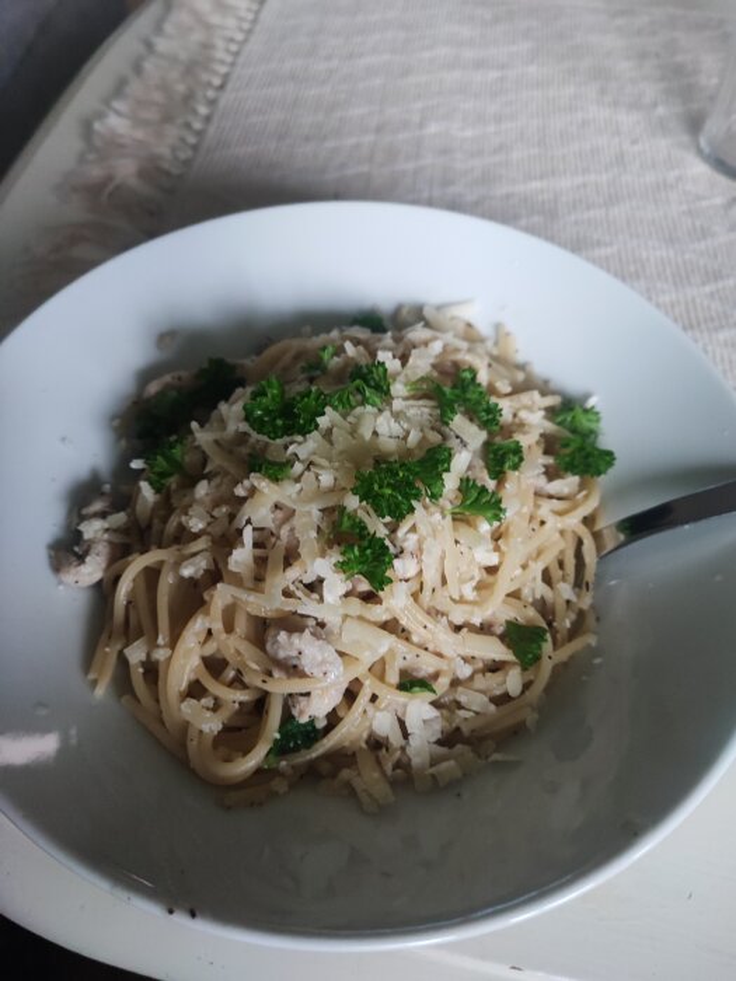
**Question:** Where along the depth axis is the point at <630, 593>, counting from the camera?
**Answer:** 37.6 centimetres

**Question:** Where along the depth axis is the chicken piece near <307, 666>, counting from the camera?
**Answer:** 35.0 centimetres

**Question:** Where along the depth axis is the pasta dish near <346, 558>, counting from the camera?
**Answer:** 34.7 centimetres

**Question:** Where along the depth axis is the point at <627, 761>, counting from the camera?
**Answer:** 33.6 centimetres

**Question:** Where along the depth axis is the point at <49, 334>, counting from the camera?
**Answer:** 38.6 centimetres

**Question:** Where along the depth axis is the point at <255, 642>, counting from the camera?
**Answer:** 37.0 centimetres

